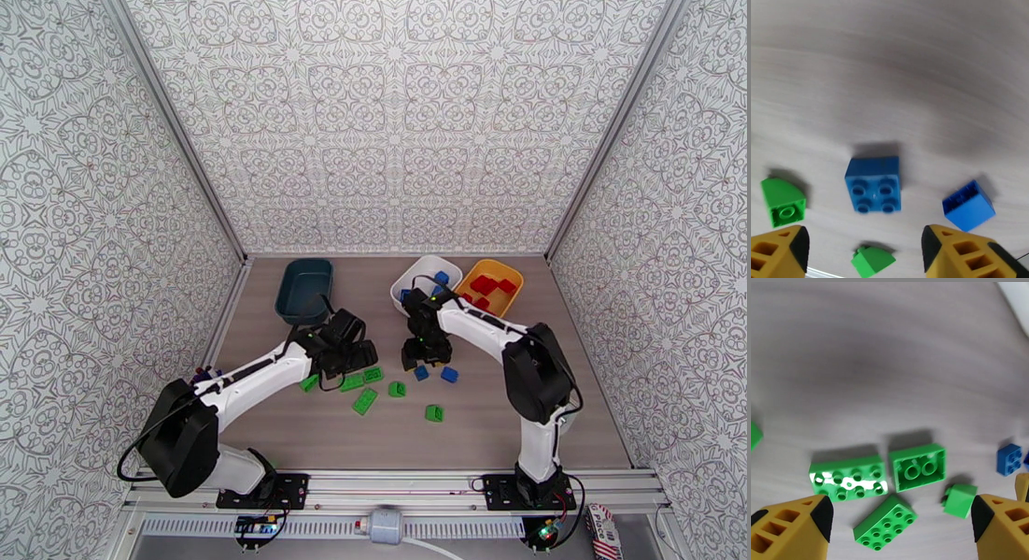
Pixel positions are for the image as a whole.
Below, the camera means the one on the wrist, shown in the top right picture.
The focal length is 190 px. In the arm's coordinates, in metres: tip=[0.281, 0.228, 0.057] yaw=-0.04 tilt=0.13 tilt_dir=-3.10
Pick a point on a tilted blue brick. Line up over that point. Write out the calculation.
Tilted blue brick: pixel (968, 206)
Going straight down, the gripper lands at: (877, 200)
Error right in the picture ≈ 0.063 m
Error up in the picture ≈ -0.008 m
Picture right, in the arm's axes = (cos(yaw), sin(yaw)) = (cos(-0.04), sin(-0.04)) = (0.999, -0.040)
Picture up, in the arm's axes = (-sin(yaw), cos(yaw)) = (0.040, 0.999)
Move = error right · picture right + error up · picture up = 0.063 · (0.999, -0.040) + (-0.008) · (0.040, 0.999) = (0.063, -0.011) m
Target = tip + move = (0.281, 0.228) + (0.063, -0.011) = (0.344, 0.217) m
Length of the move = √(0.063² + (-0.011)²) = 0.064 m
Lined up to begin with (within 0.02 m)? 0.064 ≥ 0.02, so no
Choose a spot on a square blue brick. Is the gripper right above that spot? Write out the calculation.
Square blue brick: pixel (873, 184)
Going straight down, the gripper lands at: (877, 200)
Error right in the picture ≈ -0.003 m
Error up in the picture ≈ 0.013 m
Picture right, in the arm's axes = (cos(yaw), sin(yaw)) = (cos(-0.04), sin(-0.04)) = (0.999, -0.040)
Picture up, in the arm's axes = (-sin(yaw), cos(yaw)) = (0.040, 0.999)
Move = error right · picture right + error up · picture up = -0.003 · (0.999, -0.040) + 0.013 · (0.040, 0.999) = (-0.002, 0.013) m
Target = tip + move = (0.281, 0.228) + (-0.002, 0.013) = (0.279, 0.241) m
Length of the move = √((-0.002)² + 0.013²) = 0.013 m
Lined up (within 0.02 m)? 0.013 < 0.02, so yes
